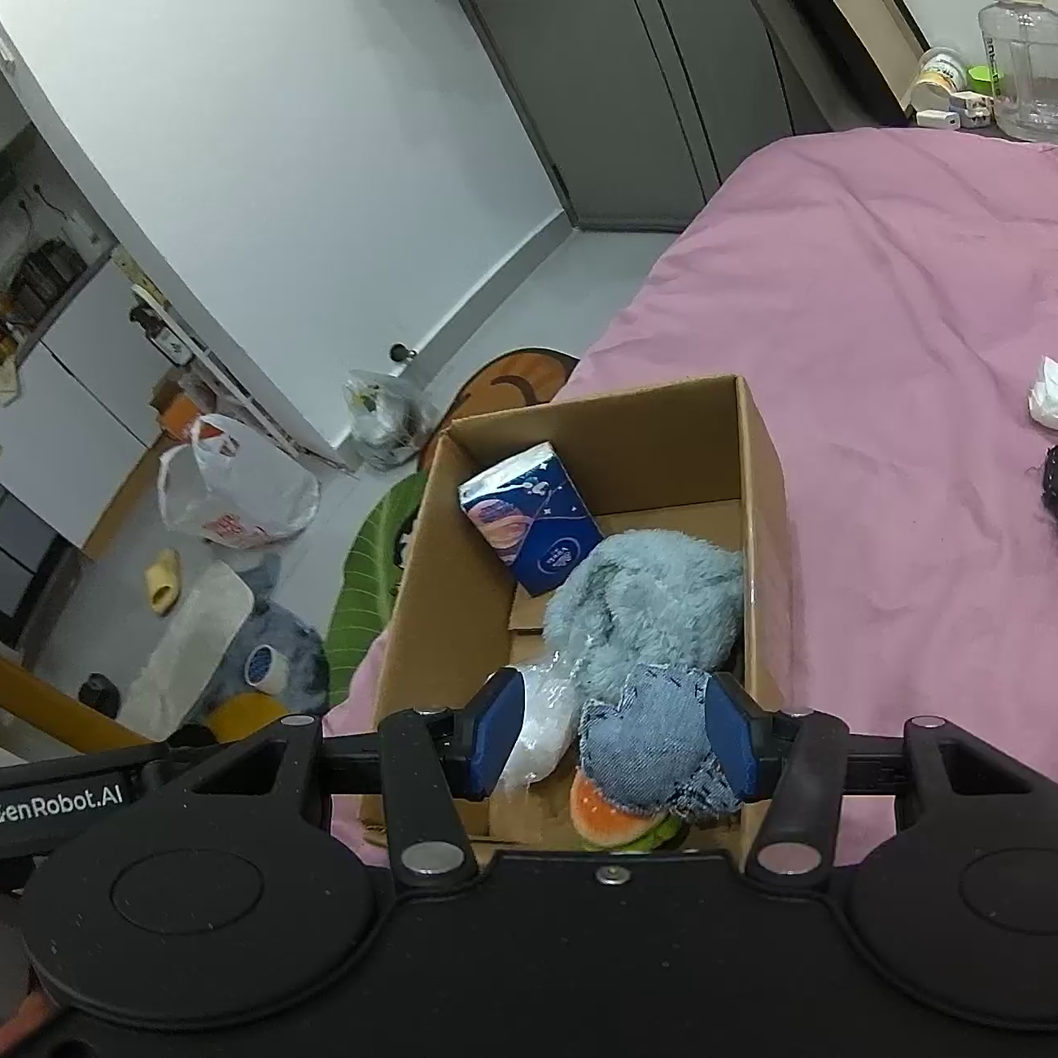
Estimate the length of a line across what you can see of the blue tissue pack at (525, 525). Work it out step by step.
Real span ≈ 5.1 cm
Edges: (491, 545), (579, 496)
Span in the image = √((579 − 491)² + (545 − 496)²) = 101 px
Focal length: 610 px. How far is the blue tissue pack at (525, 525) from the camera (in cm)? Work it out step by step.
Depth = focal length × real span ÷ span in the image = 610 × 5.1 ÷ 101 = 30.8 cm
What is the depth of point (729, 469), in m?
0.298
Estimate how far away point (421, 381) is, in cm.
132.4
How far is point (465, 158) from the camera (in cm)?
120.8
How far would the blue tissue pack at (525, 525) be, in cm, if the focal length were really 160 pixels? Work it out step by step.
Depth = focal length × real span ÷ span in the image = 160 × 5.1 ÷ 101 = 8.1 cm
